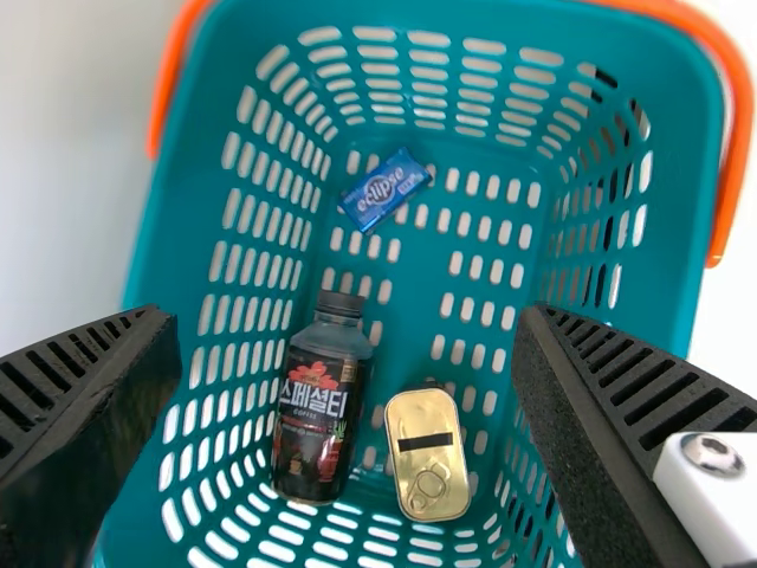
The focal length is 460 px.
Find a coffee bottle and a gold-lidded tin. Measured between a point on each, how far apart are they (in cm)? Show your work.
Coffee bottle: at (319, 402), depth ≈ 34.8 cm
Gold-lidded tin: at (427, 454), depth ≈ 35.6 cm
Gap in the image plane ≈ 9.2 cm
Depth gap = 35.6 - 34.8 = 0.8 cm
Total distance = √(gap in the image plane² + depth gap²) = √(9.2² + 0.8²) = 9.2 cm
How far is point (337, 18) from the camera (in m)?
0.269
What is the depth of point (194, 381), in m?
0.285
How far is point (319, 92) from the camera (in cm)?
33.5
